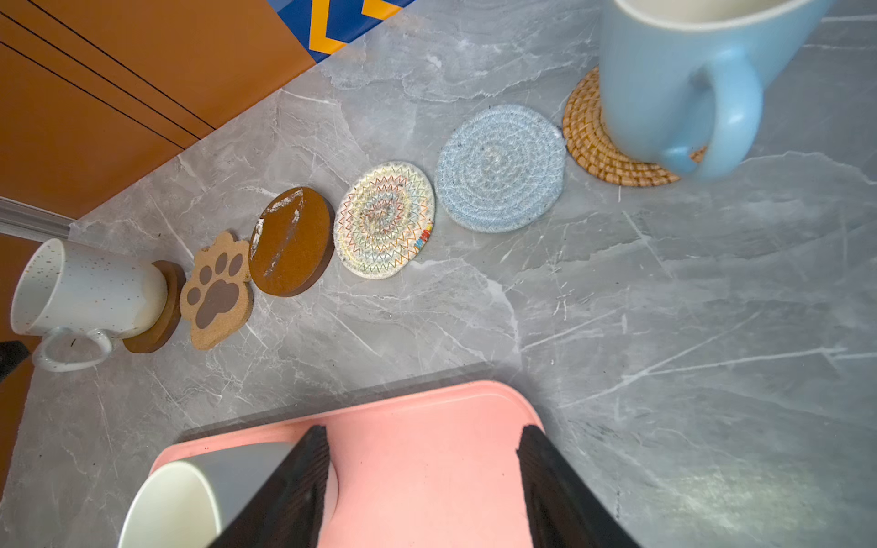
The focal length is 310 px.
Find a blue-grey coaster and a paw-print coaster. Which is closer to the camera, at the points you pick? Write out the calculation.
Blue-grey coaster: pixel (504, 153), depth: about 24.8 cm
Paw-print coaster: pixel (217, 295), depth: about 34.3 cm
Comparison: 24.8 < 34.3
Answer: blue-grey coaster
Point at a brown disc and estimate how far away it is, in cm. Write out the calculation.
Location: (290, 242)
Edge pixels: (291, 189), (291, 295)
Size in pixels = 295 - 189 = 106 px
True size: about 11.0 cm
Distance = focal length * true size / size in pixels = 310 * 11.0 / 106 = 32.2 cm
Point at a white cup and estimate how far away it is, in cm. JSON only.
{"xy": [87, 292], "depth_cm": 30.1}
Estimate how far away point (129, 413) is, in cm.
36.2
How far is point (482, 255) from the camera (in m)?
0.241
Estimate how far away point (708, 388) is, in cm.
16.9
